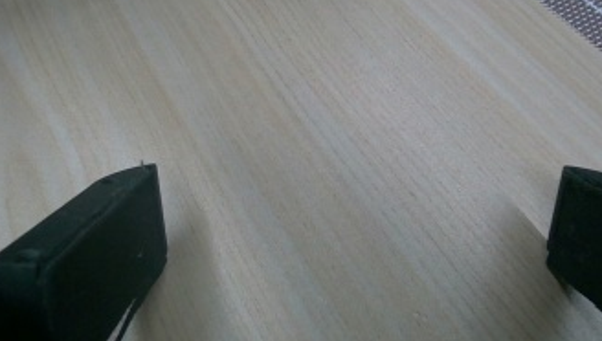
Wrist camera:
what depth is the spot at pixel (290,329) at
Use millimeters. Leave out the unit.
107
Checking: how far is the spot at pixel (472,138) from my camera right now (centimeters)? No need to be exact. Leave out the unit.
13
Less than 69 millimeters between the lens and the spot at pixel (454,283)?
no
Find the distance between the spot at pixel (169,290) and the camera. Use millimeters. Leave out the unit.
103
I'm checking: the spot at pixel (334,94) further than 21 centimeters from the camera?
no
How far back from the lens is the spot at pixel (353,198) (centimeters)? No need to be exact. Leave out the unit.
12
